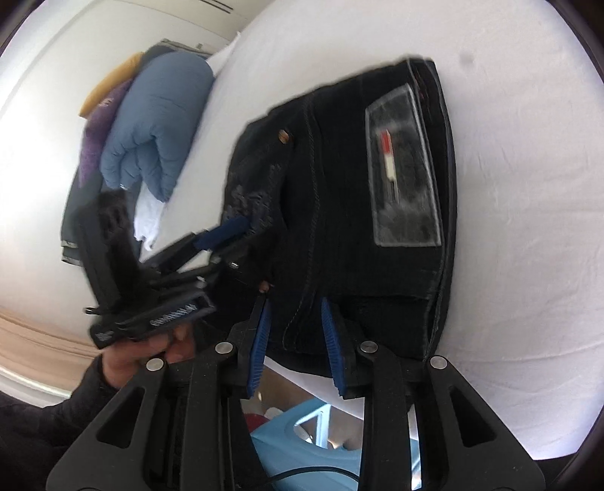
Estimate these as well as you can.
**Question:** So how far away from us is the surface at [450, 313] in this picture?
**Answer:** 10.8 centimetres.

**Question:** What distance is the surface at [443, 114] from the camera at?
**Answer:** 10.1 centimetres.

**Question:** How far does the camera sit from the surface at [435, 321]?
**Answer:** 9.9 centimetres.

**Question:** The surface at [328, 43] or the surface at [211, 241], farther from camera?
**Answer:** The surface at [328, 43].

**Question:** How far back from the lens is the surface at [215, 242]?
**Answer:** 20.1 centimetres.

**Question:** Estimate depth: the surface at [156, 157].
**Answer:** 80.6 centimetres.

